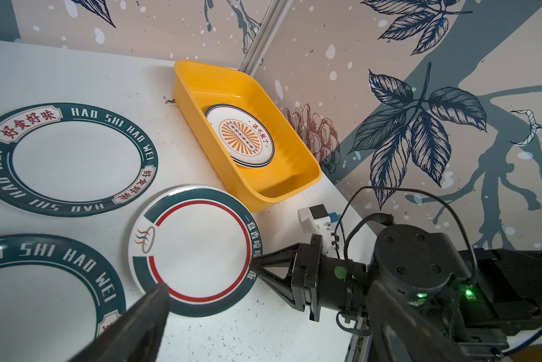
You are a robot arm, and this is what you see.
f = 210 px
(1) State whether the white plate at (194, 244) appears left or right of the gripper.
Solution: left
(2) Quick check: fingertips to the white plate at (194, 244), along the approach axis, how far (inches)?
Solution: 6.6
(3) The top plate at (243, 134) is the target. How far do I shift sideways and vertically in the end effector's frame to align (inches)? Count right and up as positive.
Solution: [-2.1, -2.4]
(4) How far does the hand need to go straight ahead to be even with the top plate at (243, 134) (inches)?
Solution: 17.0
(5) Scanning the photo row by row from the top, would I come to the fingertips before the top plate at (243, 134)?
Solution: no
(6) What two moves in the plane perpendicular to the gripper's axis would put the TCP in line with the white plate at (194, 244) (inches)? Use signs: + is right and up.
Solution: [-4.1, -5.3]
